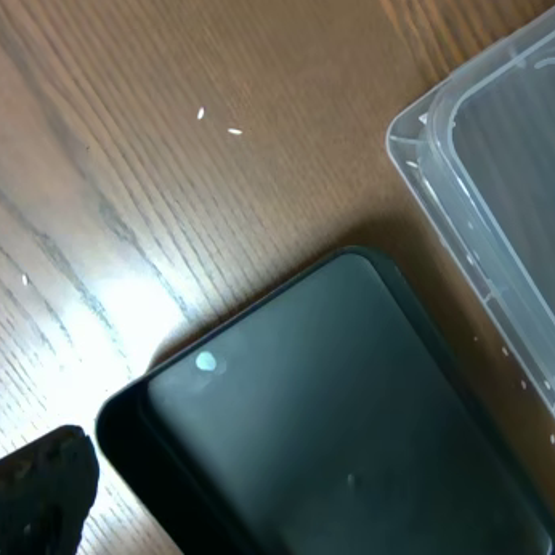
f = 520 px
- which way to nudge the arm for the black tray located at (297,395), left or right
= left
- How much further along its pointing direction must the tool tip go to reach the level of the black tray located at (297,395), in cm? Number only.
= 18.5
